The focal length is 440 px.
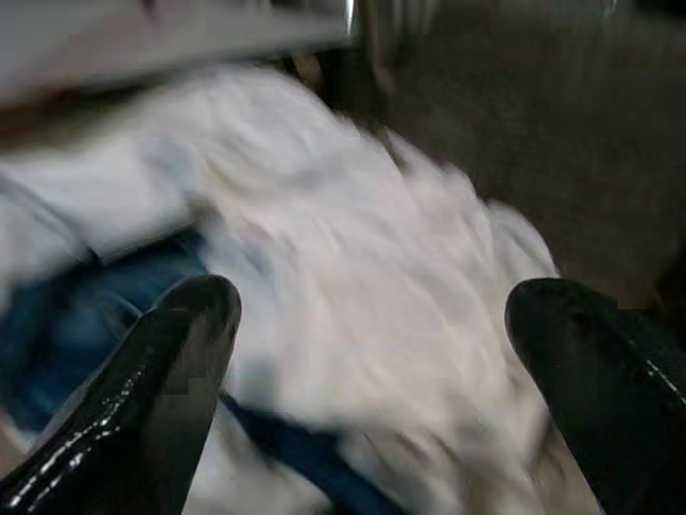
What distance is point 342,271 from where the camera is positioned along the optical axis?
23.5 centimetres

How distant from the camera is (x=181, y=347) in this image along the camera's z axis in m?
0.071

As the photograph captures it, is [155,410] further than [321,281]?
No

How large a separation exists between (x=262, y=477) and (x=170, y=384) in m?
0.125

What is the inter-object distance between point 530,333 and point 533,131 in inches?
16.47

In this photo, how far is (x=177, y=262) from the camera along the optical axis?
0.231m

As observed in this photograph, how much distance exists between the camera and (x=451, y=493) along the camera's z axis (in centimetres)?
18.5

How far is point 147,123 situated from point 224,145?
0.057 metres

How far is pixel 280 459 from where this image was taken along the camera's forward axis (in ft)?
0.576

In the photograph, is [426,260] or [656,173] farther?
[656,173]

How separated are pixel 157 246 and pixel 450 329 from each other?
17.4 cm

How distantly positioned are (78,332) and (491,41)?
19.21 inches

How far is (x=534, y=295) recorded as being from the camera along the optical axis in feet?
0.308

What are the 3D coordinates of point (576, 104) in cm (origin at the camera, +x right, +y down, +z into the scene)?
(23.2, -14.2, 42.8)

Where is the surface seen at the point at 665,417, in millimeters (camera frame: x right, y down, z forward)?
(45, 23, 60)

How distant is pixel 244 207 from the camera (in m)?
0.267

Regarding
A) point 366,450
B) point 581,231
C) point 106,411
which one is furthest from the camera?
point 581,231

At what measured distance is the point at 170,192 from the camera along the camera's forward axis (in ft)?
0.866

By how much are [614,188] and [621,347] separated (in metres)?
0.399

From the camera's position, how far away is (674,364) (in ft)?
0.209

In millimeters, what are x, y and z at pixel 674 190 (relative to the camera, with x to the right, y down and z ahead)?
(285, -50, 371)

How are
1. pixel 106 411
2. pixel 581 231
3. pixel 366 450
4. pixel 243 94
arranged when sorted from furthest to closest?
1. pixel 581 231
2. pixel 243 94
3. pixel 366 450
4. pixel 106 411

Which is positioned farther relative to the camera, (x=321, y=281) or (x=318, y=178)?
(x=318, y=178)
